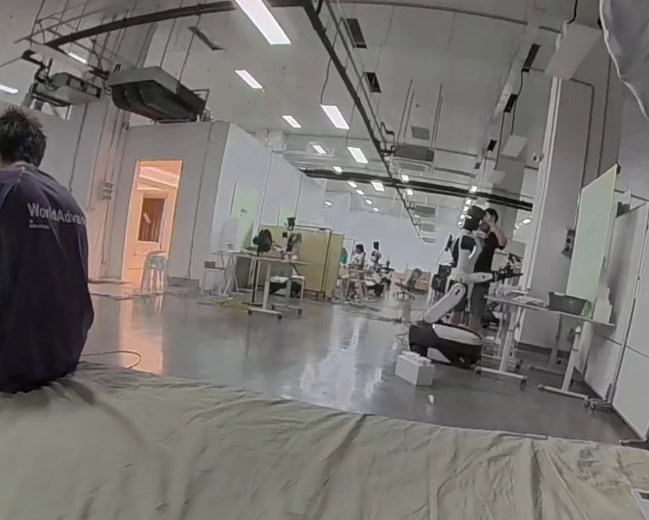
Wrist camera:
<question>Estimate how far the spot at (466, 15) lies from the spot at (379, 137) in the physical scene.</question>
<answer>Roughly 2.77 metres.</answer>
<question>which is deeper the spot at (215, 135) or the spot at (466, 15)</question>
<answer>The spot at (215, 135).</answer>
<question>Please report the distance between the lens and the spot at (516, 57).</question>
<answer>Roughly 5.70 metres.</answer>
<question>Which is farther out, the spot at (348, 488) or the spot at (201, 245)?</question>
<answer>The spot at (201, 245).</answer>
